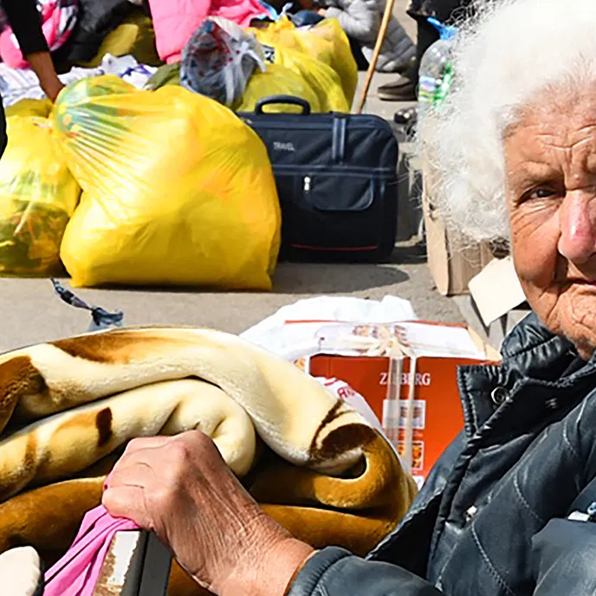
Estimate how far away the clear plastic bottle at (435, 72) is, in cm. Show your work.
Opposite edges: (440, 23), (428, 115)
Physical span ≈ 29.1 cm
Span in pixels = sqrt((440 - 428)^2 + (115 - 23)^2) = 93 px
Focal length ≈ 1820 px
Distance from the camera = focal length * physical span / span in pixels = 1820 * 29.1 / 93 = 569.5 cm
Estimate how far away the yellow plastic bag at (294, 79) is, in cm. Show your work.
Opposite edges: (242, 98), (348, 100)
Physical span ≈ 36.5 cm
Span in pixels = sqrt((348 - 242)^2 + (100 - 98)^2) = 106 px
Distance from the camera = focal length * physical span / span in pixels = 1820 * 36.5 / 106 = 626.7 cm
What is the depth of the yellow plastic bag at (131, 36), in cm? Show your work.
Opposite edges: (92, 63), (162, 63)
Physical span ≈ 26.7 cm
Span in pixels = 162 - 92 = 70 px
Distance from the camera = focal length * physical span / span in pixels = 1820 * 26.7 / 70 = 694.2 cm
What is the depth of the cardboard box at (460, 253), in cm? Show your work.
Opposite edges: (421, 197), (488, 261)
Physical span ≈ 26.9 cm
Span in pixels = sqrt((488 - 421)^2 + (261 - 197)^2) = 93 px
Distance from the camera = focal length * physical span / span in pixels = 1820 * 26.9 / 93 = 526.4 cm
